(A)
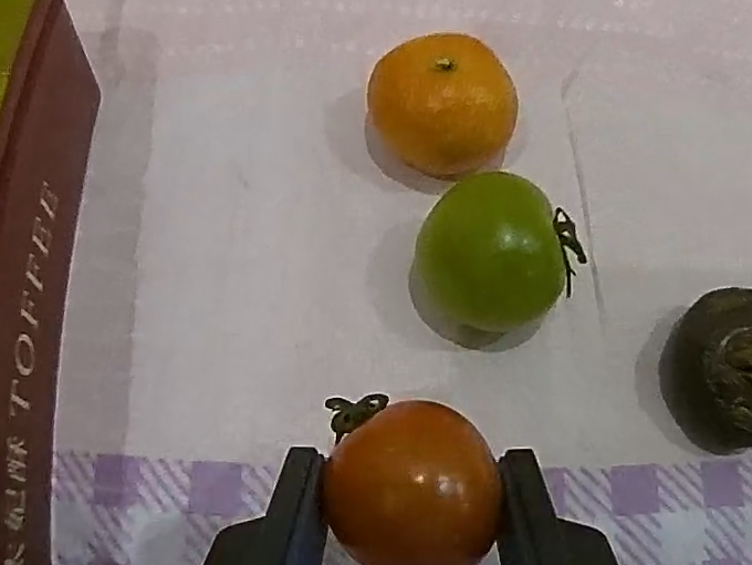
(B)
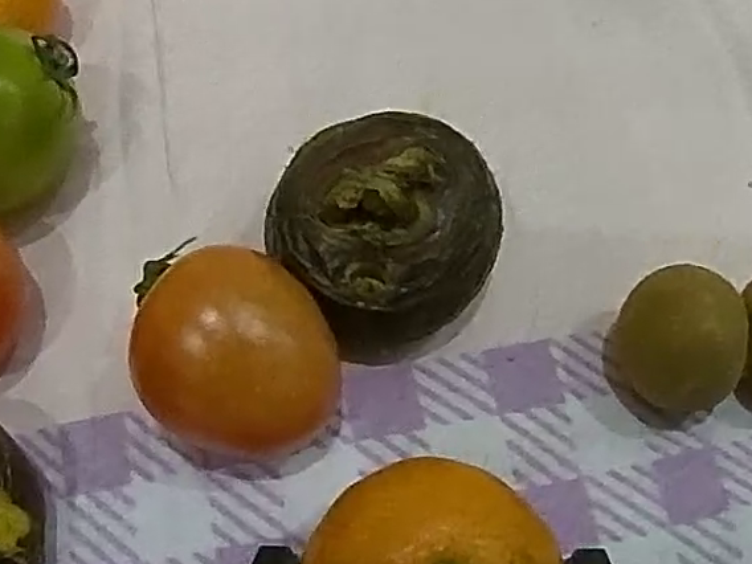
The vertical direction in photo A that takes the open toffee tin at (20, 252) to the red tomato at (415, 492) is down.
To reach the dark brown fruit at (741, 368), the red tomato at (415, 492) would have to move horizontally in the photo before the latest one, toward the right.
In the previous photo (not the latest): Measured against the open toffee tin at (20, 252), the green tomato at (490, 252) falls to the right in the image.
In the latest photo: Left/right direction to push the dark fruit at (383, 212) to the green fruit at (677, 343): right.
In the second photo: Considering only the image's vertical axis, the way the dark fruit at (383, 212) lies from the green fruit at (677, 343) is up.
